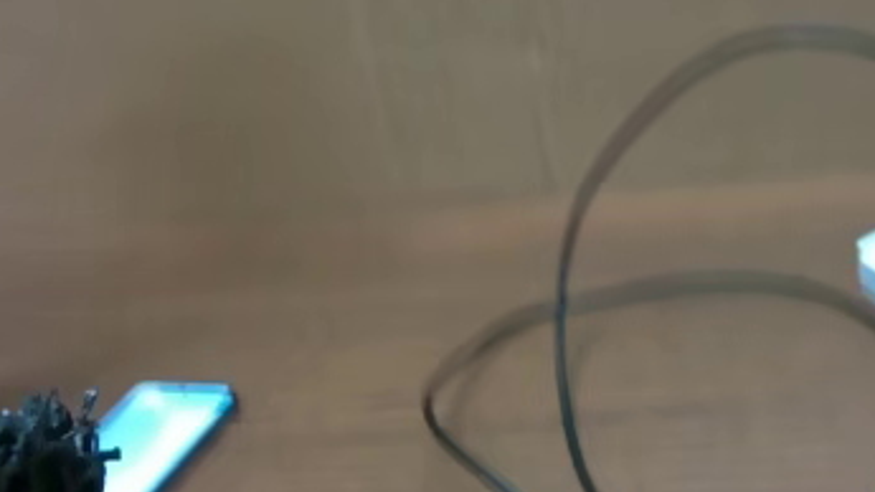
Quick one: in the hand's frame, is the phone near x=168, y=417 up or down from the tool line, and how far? down 26 cm
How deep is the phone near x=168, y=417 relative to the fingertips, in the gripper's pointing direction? 29 cm
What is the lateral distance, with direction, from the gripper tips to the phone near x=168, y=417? left 20 cm
